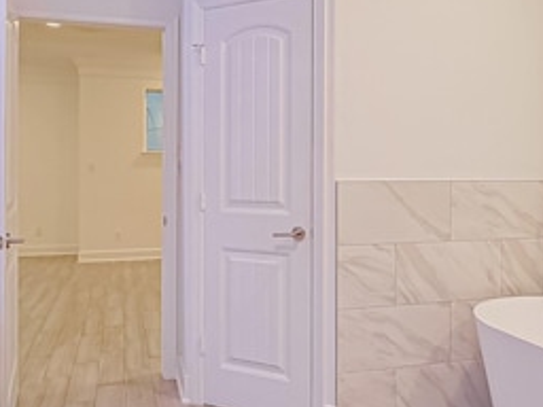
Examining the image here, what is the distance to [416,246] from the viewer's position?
2.65 meters

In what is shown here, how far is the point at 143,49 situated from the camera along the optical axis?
21.1 ft

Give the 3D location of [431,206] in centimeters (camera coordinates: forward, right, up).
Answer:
(266, 79, -1)

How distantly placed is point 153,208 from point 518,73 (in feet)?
18.7

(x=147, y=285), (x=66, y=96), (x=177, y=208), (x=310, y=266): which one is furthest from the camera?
(x=66, y=96)

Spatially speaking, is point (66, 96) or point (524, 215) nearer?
point (524, 215)

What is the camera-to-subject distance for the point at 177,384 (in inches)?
126

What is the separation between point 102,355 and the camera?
147 inches

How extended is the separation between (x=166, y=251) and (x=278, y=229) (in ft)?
3.18

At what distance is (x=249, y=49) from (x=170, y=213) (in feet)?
3.71

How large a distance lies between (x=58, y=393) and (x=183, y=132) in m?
1.60

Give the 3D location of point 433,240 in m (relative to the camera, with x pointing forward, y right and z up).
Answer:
(2.67, 0.80, -0.18)

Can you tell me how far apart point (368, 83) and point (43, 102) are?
6.48 m

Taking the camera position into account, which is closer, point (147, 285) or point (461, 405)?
point (461, 405)

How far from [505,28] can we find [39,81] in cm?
682

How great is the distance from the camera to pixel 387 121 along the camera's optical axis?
8.53 ft

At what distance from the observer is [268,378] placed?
8.98ft

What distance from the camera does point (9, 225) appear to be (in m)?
2.51

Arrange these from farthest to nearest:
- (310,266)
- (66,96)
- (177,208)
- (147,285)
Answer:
1. (66,96)
2. (147,285)
3. (177,208)
4. (310,266)

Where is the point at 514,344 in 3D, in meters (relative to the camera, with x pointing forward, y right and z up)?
(2.05, 0.92, -0.53)

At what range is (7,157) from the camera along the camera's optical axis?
2292 millimetres

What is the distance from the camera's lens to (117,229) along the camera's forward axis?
7447 millimetres

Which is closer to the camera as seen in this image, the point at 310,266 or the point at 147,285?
the point at 310,266
